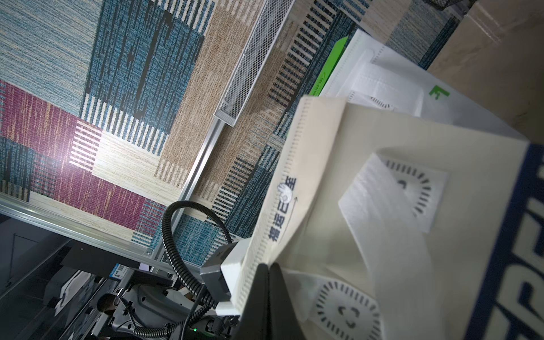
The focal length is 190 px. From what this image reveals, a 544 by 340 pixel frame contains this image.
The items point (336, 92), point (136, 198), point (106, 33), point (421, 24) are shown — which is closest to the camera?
point (336, 92)

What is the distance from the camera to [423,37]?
49.2cm

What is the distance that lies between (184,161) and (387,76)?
534 mm

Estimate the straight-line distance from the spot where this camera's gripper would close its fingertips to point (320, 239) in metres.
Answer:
0.031

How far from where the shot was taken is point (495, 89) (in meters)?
0.313

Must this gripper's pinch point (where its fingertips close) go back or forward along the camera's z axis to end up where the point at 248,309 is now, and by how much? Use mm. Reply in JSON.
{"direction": "back", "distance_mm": 29}

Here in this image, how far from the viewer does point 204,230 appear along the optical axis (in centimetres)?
65.7

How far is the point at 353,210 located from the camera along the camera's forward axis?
0.089m

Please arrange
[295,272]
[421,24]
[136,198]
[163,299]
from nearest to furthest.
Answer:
[295,272] < [163,299] < [421,24] < [136,198]

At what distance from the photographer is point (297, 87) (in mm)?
516

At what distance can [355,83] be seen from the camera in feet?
0.595

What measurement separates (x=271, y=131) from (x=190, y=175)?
10.22 inches

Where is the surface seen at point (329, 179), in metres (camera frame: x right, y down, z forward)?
(0.029, 0.005, 0.093)

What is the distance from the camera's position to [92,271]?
0.722 metres

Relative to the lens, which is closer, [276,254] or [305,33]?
[276,254]

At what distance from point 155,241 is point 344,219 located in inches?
29.06

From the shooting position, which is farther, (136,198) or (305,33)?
(136,198)

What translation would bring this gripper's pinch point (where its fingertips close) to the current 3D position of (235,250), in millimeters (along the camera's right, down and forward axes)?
(-25, 5, 44)

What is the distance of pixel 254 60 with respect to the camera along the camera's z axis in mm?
454

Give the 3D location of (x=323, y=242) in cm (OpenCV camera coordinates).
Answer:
(2.8, 3.5, 9.6)

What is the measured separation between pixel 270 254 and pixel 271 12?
49.2 centimetres

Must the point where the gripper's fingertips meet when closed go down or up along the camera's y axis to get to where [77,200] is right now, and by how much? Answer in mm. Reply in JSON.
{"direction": "down", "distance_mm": 42}

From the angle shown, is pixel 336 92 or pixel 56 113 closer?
pixel 336 92

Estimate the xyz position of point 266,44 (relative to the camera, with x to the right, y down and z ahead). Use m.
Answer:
(-0.006, -0.270, 0.446)

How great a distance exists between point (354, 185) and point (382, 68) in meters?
0.139

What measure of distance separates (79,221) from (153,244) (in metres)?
0.231

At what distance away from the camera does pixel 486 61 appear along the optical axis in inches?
13.58
